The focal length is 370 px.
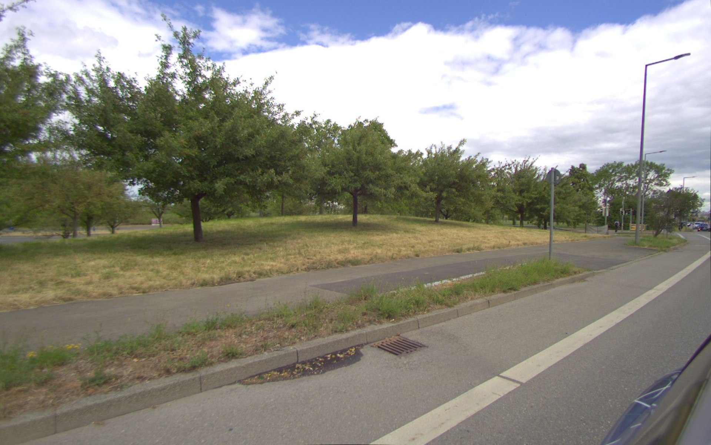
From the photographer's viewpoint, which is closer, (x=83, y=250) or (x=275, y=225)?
(x=83, y=250)

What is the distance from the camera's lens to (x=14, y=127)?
8932 millimetres

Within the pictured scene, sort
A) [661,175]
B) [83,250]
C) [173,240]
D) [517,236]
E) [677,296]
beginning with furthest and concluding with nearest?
[661,175], [517,236], [173,240], [83,250], [677,296]

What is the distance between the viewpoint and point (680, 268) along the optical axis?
38.7ft

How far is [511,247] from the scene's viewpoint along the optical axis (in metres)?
17.0

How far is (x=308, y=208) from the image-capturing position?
49.5 m

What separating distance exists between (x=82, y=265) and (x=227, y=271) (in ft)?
10.4

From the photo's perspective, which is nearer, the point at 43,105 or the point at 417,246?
the point at 43,105

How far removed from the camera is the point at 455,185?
23.5m

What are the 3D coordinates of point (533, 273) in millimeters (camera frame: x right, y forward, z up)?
(4166, 8381, -1221)

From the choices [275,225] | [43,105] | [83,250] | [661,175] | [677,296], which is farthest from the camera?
[661,175]

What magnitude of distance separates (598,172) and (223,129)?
85871 mm

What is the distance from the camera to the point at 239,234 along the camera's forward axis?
15.0m

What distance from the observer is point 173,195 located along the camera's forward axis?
10.0 m

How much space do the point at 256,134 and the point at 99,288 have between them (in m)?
5.29

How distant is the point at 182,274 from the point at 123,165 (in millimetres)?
3768

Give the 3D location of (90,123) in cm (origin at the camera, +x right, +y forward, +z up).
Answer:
(-654, 924, 228)

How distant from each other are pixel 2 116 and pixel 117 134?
2306 mm

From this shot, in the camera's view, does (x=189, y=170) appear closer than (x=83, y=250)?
Yes

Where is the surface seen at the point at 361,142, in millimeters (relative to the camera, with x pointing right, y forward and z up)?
(527, 17667, 3510)

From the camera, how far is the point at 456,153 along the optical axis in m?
22.6

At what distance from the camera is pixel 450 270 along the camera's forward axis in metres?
9.58

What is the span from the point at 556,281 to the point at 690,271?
19.6 feet
